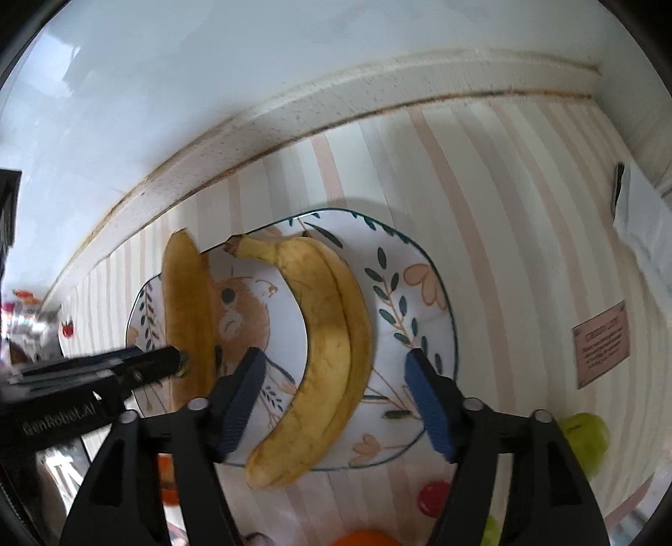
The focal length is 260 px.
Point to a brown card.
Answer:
[600, 344]

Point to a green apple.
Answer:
(588, 437)

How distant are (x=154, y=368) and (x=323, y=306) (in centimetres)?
10.1

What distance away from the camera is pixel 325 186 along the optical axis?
184 mm

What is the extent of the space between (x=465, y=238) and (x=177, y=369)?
200 millimetres

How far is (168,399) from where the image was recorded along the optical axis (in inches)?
7.44

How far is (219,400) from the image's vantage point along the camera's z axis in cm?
7.5

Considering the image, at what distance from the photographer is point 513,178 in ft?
0.48

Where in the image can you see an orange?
(360, 537)

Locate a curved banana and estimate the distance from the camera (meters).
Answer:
(328, 348), 0.129 meters

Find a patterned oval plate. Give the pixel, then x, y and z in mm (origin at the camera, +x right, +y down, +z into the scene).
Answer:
(424, 294), at (49, 5, 135)

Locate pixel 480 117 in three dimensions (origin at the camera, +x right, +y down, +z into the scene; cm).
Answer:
(12.3, -14.0, 15.8)

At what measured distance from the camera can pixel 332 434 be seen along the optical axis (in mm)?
125

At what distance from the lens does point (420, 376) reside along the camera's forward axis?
0.09 metres

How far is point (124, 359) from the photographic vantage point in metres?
0.10

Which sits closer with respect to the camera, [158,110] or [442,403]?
[442,403]

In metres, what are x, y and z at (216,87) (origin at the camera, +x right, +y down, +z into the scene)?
(-0.084, -0.142, 0.132)

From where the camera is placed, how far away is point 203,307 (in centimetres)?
15.5

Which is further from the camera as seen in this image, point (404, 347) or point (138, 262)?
point (138, 262)

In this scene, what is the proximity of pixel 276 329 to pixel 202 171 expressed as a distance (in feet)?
0.53

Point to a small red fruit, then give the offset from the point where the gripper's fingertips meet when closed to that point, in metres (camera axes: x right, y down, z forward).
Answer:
(432, 497), offset (0.064, 0.102, -0.011)

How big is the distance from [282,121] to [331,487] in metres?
0.29

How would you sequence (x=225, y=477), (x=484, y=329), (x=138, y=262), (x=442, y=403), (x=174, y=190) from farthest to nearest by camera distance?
(x=138, y=262)
(x=174, y=190)
(x=225, y=477)
(x=484, y=329)
(x=442, y=403)
